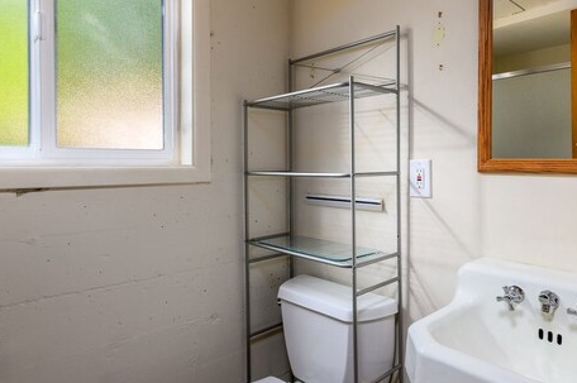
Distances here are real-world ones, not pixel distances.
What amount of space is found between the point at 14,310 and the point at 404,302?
4.14ft

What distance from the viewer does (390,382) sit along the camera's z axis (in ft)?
4.96

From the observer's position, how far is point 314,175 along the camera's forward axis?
4.56 feet

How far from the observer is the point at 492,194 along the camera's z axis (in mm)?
1172

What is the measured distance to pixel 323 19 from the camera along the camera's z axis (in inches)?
67.0

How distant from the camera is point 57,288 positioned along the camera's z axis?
4.37 ft

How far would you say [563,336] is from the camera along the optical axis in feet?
3.16

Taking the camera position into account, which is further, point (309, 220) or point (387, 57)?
point (309, 220)

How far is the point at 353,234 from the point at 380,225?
30 cm

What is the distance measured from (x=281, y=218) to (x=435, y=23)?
41.8 inches

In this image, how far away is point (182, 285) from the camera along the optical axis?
159 cm

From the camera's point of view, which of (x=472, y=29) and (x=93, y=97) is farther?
(x=93, y=97)

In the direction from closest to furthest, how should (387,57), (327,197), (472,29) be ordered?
(472,29)
(387,57)
(327,197)

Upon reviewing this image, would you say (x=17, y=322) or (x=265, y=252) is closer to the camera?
(x=17, y=322)

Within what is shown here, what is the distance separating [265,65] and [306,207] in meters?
0.68

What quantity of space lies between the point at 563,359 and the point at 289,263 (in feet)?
3.84

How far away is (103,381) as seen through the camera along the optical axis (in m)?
1.43

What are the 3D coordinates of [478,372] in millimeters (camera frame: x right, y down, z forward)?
(386, 365, 768)

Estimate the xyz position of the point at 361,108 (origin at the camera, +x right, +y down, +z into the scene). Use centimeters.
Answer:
(30, -34, 155)

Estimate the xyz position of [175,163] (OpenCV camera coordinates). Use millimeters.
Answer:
(-452, -116, 1644)

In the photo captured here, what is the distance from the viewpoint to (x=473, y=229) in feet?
4.04

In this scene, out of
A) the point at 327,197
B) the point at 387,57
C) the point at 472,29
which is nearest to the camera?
the point at 472,29

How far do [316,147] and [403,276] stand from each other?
677 millimetres
